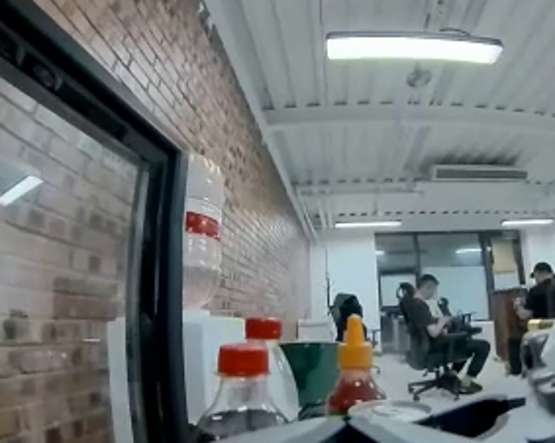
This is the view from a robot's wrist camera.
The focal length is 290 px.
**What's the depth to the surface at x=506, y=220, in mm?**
3807 millimetres.

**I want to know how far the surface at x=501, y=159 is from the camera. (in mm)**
3382 millimetres.

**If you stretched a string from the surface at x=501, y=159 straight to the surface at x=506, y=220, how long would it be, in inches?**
42.5 inches.

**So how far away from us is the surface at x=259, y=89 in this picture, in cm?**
277.3 centimetres.

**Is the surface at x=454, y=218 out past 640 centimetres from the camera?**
No.

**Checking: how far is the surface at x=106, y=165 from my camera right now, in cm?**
28.5 centimetres.

